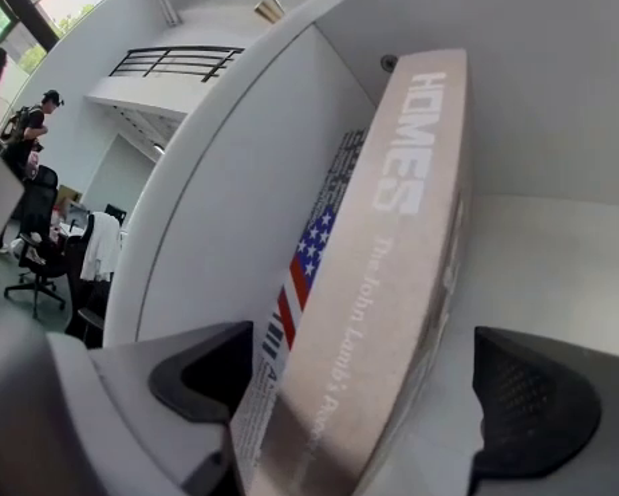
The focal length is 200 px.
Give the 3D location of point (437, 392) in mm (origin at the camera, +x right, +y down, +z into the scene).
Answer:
(127, 159, 165)

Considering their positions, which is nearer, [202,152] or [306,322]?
[306,322]

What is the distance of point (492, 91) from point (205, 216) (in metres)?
0.20

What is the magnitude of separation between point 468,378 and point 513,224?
177 millimetres

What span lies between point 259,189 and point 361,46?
0.13 m

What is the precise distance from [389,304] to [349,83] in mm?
158

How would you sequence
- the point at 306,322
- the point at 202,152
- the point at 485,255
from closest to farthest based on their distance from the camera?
the point at 306,322, the point at 202,152, the point at 485,255

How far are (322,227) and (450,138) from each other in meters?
0.08

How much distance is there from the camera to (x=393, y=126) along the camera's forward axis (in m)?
0.07

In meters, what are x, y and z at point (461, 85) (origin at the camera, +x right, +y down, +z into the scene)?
(0.057, -0.065, 0.050)

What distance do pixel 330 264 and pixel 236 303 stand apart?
0.07m

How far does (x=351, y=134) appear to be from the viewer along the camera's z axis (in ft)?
0.43

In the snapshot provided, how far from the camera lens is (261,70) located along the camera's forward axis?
0.297 ft

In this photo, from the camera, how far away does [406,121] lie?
6.2 centimetres

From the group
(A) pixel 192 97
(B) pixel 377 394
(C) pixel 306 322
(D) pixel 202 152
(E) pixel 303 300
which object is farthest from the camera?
(A) pixel 192 97

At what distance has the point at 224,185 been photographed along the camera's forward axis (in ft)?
0.32

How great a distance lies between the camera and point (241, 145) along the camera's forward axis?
0.10m

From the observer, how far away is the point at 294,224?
0.405 feet

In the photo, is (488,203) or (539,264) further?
(488,203)

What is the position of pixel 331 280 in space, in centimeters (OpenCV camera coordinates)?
(0.7, 1.0, 6.3)

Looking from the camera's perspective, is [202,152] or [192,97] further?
[192,97]

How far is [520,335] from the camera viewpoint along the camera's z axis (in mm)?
56

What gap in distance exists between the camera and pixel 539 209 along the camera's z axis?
13.0 centimetres
